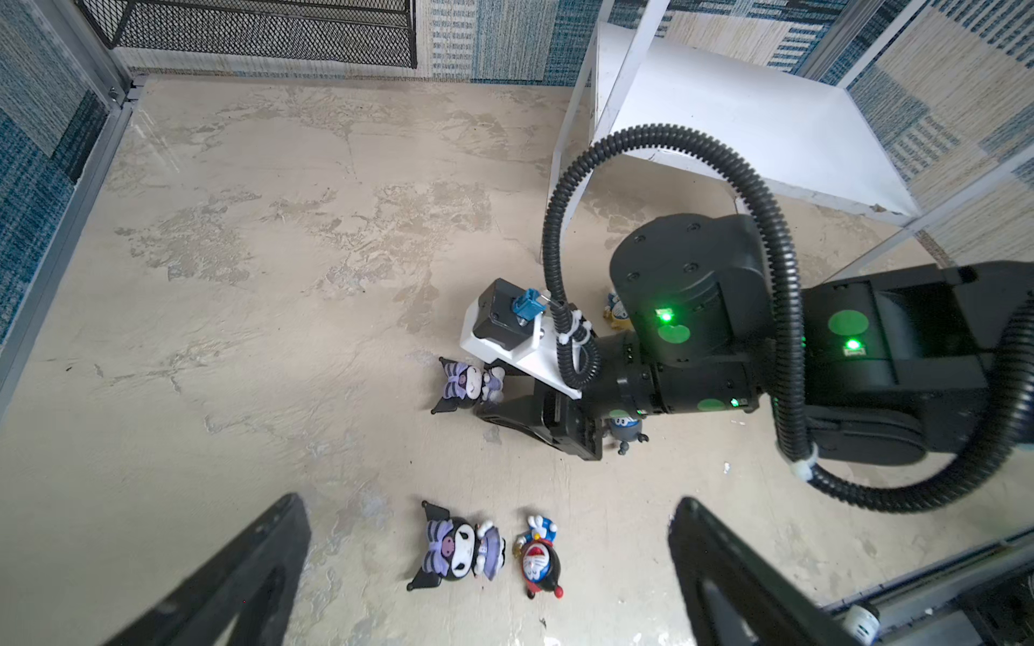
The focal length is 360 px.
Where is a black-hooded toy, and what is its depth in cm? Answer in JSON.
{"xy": [465, 548], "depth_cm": 25.5}
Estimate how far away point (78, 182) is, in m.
0.426
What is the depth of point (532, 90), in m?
0.612
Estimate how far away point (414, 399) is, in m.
0.332
